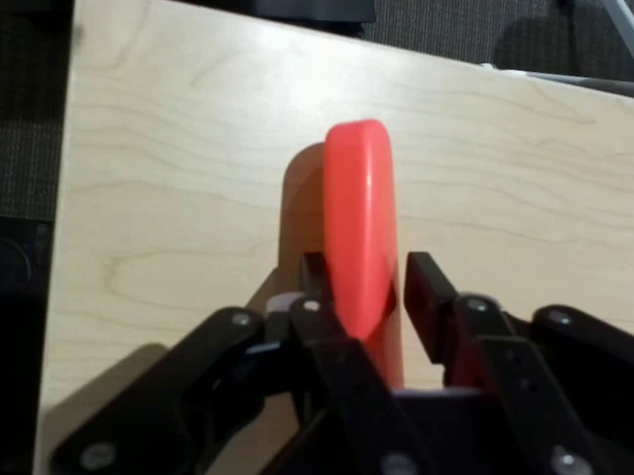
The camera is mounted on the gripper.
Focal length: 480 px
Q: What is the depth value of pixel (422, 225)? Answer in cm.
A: 20.5 cm.
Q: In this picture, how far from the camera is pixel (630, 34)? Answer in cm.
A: 110.8 cm.
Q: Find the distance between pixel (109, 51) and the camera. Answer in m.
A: 0.164 m.
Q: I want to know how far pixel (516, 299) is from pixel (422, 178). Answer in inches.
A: 2.7 in.
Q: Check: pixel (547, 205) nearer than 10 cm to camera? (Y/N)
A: N.
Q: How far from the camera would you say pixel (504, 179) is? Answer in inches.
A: 8.6 in.
